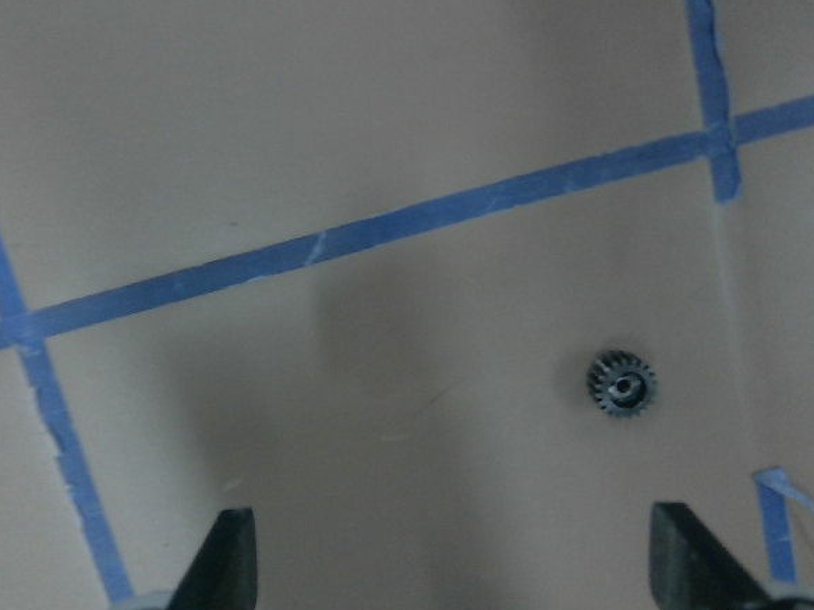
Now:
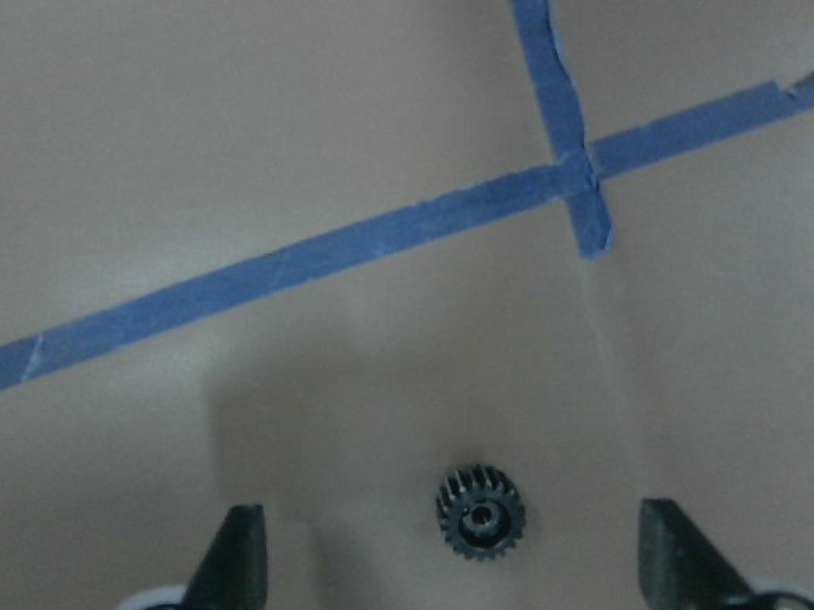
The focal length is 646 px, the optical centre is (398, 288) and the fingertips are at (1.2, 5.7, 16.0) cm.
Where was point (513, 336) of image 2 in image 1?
[658, 258]
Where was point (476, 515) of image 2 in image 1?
[620, 385]
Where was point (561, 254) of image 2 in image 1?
[700, 199]
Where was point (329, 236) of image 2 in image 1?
[535, 174]
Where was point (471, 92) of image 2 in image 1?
[648, 74]
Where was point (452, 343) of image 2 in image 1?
[612, 260]
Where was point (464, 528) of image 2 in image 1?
[611, 394]
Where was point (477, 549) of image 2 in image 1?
[619, 408]
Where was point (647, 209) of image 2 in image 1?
[769, 170]
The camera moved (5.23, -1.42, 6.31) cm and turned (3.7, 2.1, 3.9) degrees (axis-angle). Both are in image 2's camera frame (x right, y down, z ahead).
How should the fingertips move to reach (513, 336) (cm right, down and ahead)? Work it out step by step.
Same point in image 1: (658, 258)
Lens distortion: small
With the camera's turn undone = (658, 258) rotated by (-3.7, -2.1, -3.9) degrees = (629, 283)
Shift in x = 629 - 513 = 116 px
Pixels from centre = 629 - 398 = 231 px
Depth = (focal length · move right - pixels from centre · move ahead) / shift = (646 · 5.23 - 231 · 6.31) / 116 = (3378.58 - 1457.61) / 116 = 1920.97 / 116 = 16.6 cm
Right of the camera = (x - centre x) · depth / focal length = (513 - 398) · 16.6 / 646 = 3.0 cm
Down from the camera = (y - centre y) · depth / focal length = (336 - 288) · 16.6 / 646 = 1.2 cm
Offset = (right, down, depth) - fingertips = (3.0, 1.2, 16.6) - (1.2, 5.7, 16.0) = (1.8, -4.5, 0.6) cm
Is that point where the fingertips would close? no
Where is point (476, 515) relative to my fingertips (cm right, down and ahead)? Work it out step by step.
Same point in image 1: (620, 385)
Lens distortion: small
With the camera's turn undone = (620, 385) rotated by (-3.7, -2.1, -3.9) degrees = (604, 412)
Shift in x = 604 - 476 = 128 px
Pixels from centre = 604 - 398 = 206 px
Depth = (focal length · move right - pixels from centre · move ahead) / shift = (646 · 5.23 - 206 · 6.31) / 128 = (3378.58 - 1299.86) / 128 = 2078.72 / 128 = 16.2 cm
Right of the camera = (x - centre x) · depth / focal length = (476 - 398) · 16.2 / 646 = 2.0 cm
Down from the camera = (y - centre y) · depth / focal length = (515 - 288) · 16.2 / 646 = 5.7 cm
Offset = (right, down, depth) - fingertips = (2.0, 5.7, 16.2) - (1.2, 5.7, 16.0) = (0.8, 0.0, 0.2) cm
Is that point where the fingertips would close? yes
